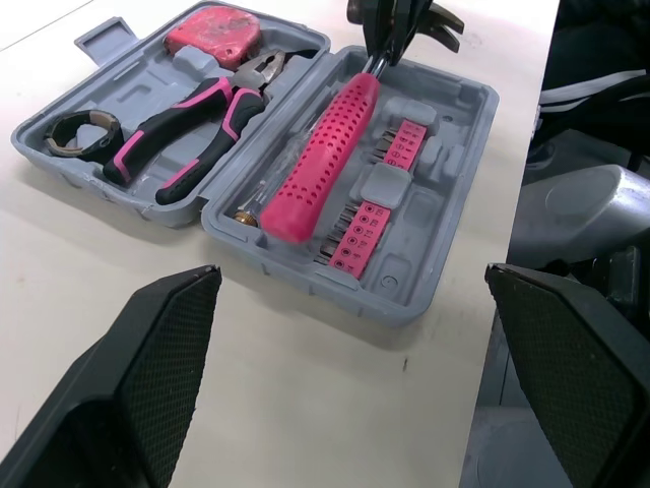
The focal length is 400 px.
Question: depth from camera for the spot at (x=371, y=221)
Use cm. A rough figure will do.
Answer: The camera is 21 cm from the spot at (x=371, y=221).

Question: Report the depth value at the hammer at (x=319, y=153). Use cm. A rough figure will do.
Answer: It's 19 cm away.

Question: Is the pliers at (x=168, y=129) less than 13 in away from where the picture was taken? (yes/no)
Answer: Yes.

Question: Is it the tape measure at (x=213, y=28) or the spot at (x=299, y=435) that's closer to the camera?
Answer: The spot at (x=299, y=435) is nearer the lens.

